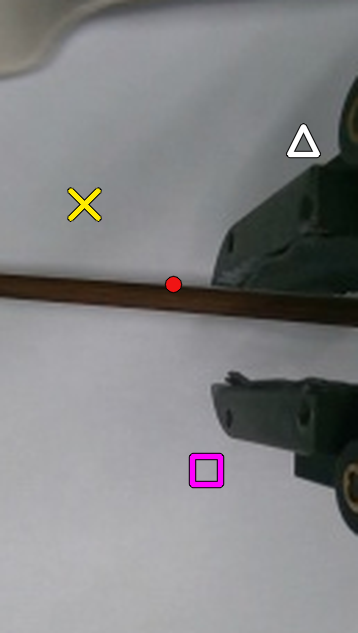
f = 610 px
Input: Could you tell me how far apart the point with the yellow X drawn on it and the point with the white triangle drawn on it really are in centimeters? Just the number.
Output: 4.8
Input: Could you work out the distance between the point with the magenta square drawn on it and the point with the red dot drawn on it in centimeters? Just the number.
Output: 4.1
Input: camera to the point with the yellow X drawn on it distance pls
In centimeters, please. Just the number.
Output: 13.6
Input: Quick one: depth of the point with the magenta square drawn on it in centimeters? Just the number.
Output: 13.0
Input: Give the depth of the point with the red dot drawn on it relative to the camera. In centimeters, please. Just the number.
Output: 13.2
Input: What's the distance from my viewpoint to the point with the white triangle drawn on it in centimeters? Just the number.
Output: 13.0
